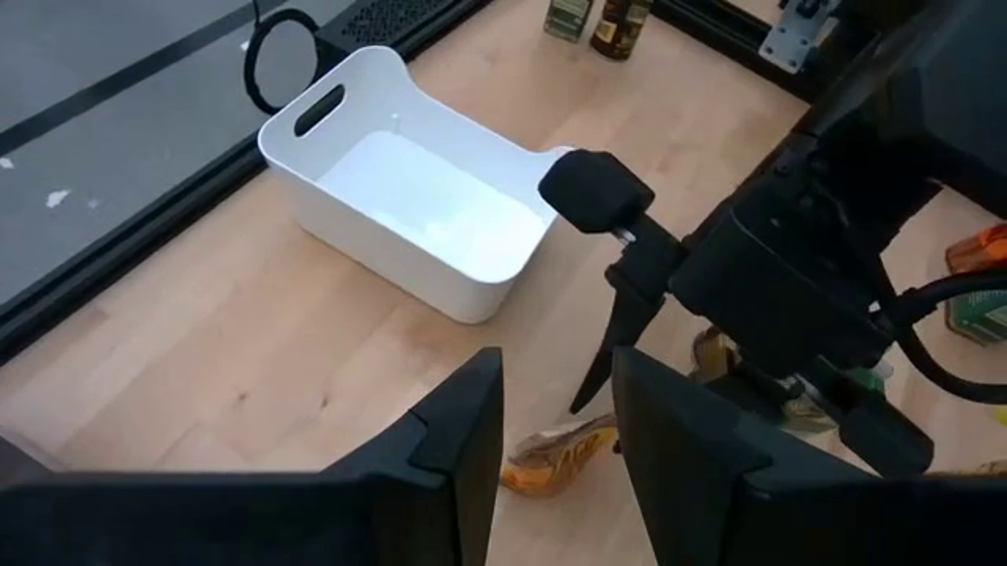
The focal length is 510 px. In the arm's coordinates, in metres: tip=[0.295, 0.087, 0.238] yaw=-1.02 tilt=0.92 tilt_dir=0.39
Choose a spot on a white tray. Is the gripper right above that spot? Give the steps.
White tray: at (414, 186)
Going straight down, the gripper lands at: (442, 524)
Error right in the picture ≈ -0.042 m
Error up in the picture ≈ 0.256 m
Picture right, in the arm's axes = (cos(yaw), sin(yaw)) = (cos(-1.02), sin(-1.02)) = (0.523, -0.852)
Picture up, in the arm's axes = (-sin(yaw), cos(yaw)) = (0.852, 0.523)
Move = error right × picture right + error up × picture up = -0.042 × (0.523, -0.852) + 0.256 × (0.852, 0.523) = (0.196, 0.170) m
New position = tip + move = (0.295, 0.087) + (0.196, 0.170) = (0.491, 0.257) m
Length of the move = √(0.196² + 0.170²) = 0.259 m
Lined up (within 0.02 m)? 0.259 ≥ 0.02, so no
